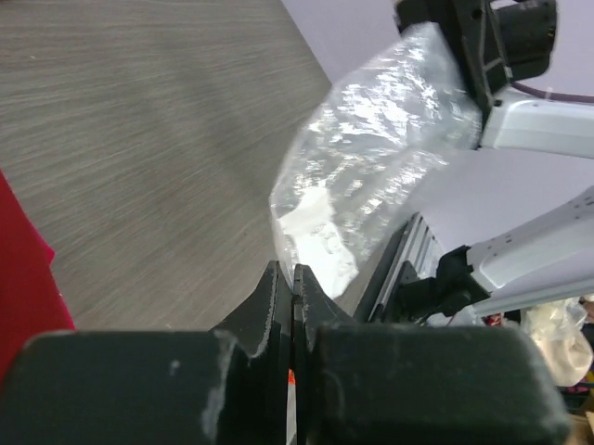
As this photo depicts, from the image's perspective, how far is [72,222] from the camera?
0.957 ft

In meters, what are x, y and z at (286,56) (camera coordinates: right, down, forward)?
(-0.022, -0.319, 0.686)

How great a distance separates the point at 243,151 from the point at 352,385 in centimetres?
47.3

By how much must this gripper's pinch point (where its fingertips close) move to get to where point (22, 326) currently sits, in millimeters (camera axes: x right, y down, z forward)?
(-154, 40, 57)

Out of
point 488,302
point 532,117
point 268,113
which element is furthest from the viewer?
point 488,302

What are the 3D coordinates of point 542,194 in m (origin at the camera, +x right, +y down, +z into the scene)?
(0.512, -0.063, 0.754)

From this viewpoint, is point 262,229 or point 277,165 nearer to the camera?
point 262,229

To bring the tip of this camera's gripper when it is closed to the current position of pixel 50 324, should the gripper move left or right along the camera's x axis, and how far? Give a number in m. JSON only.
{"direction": "left", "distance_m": 0.143}

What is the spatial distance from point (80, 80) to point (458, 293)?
0.546 meters

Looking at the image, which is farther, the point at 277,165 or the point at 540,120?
the point at 277,165

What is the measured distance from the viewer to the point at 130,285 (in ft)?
1.008

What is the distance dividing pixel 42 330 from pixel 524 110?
0.462 metres

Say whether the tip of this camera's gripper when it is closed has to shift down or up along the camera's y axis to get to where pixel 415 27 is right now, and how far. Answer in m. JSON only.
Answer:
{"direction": "up", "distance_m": 0.180}

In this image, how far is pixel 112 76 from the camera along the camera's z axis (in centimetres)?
37.6

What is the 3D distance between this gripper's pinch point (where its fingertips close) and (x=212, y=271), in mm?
243

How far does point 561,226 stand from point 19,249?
0.554 meters

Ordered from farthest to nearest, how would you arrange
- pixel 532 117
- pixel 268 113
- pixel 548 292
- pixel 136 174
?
pixel 548 292
pixel 268 113
pixel 532 117
pixel 136 174

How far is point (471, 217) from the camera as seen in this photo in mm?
841

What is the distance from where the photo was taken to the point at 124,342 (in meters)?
0.033

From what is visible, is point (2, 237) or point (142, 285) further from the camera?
point (142, 285)

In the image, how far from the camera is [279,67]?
651mm

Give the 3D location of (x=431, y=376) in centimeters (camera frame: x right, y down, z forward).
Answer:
(1.2, 1.3, 3.2)

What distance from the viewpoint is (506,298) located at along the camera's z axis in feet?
2.696

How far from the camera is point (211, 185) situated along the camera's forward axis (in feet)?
1.373

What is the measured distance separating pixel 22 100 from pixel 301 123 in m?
0.411

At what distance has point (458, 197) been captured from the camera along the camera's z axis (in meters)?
0.833

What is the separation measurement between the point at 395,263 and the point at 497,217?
303 millimetres
